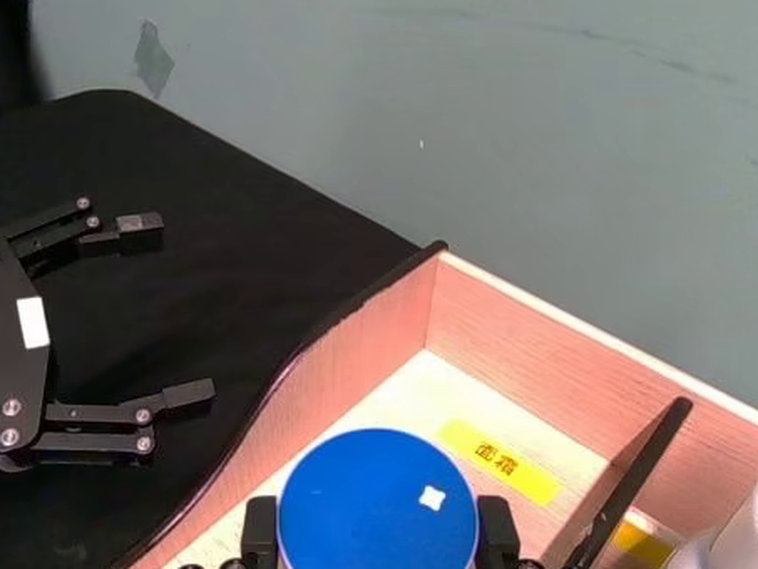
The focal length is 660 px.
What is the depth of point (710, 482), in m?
0.23
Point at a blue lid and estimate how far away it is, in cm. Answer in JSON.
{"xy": [375, 512], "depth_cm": 15.3}
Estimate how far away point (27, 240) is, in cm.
25.3
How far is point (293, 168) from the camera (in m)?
0.59
